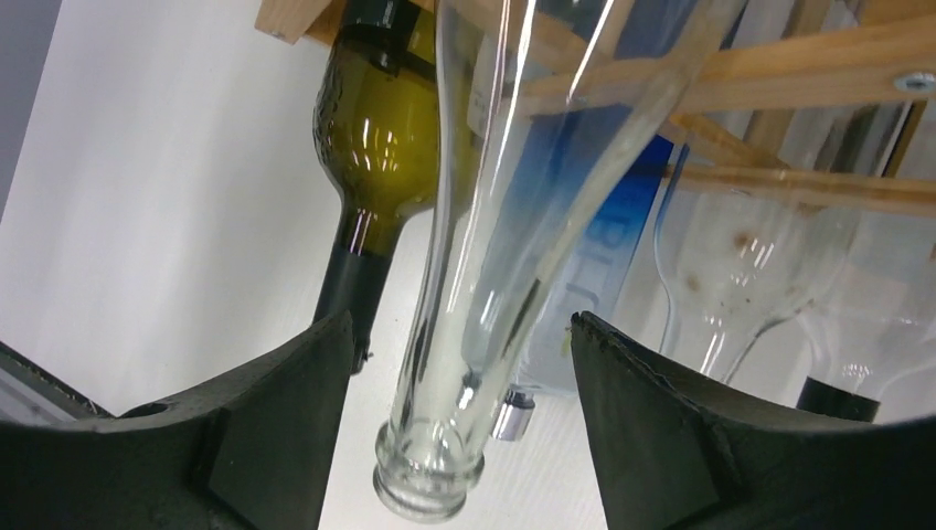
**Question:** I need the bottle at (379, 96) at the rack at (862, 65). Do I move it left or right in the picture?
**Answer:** right

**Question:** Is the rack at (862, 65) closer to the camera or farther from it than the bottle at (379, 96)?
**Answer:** closer

